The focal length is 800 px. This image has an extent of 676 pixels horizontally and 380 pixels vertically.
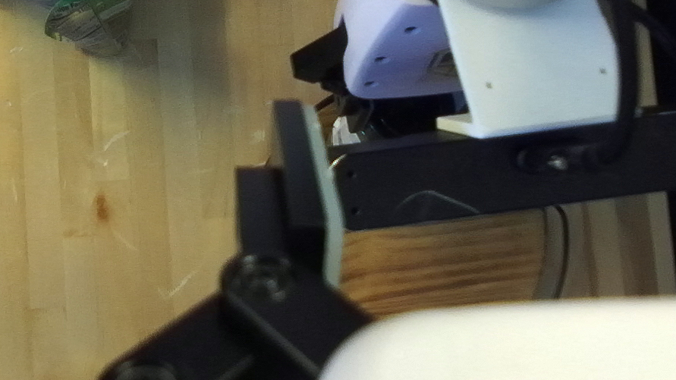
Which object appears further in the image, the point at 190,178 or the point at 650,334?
the point at 190,178

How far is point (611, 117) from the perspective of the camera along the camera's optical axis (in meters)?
0.315

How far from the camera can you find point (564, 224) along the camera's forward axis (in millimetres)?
670

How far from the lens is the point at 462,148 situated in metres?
0.332

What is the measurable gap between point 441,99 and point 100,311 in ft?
1.093

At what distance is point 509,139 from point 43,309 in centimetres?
42.6

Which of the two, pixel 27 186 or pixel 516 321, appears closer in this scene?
pixel 516 321

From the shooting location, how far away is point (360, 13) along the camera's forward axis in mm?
369

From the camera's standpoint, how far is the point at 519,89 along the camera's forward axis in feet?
1.032

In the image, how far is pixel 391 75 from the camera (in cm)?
38.7

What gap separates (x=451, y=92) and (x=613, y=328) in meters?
0.343

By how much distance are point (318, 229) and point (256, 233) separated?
1.3 cm

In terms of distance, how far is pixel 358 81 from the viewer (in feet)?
1.278

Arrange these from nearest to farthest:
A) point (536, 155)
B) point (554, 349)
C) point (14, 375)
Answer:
point (554, 349)
point (536, 155)
point (14, 375)

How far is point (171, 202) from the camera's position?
2.066 ft

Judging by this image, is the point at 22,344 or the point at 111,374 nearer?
the point at 111,374

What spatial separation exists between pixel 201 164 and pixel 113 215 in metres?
0.081

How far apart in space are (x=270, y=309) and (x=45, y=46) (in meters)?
0.571

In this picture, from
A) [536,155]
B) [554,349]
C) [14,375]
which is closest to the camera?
[554,349]

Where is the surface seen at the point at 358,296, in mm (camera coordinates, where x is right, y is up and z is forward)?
(14, -81, 631)

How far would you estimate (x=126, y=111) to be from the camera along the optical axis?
62.3cm

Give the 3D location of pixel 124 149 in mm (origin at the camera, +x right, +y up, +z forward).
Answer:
(-170, 32, 623)

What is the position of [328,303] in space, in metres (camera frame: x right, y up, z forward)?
(-0.001, -0.014, 0.103)
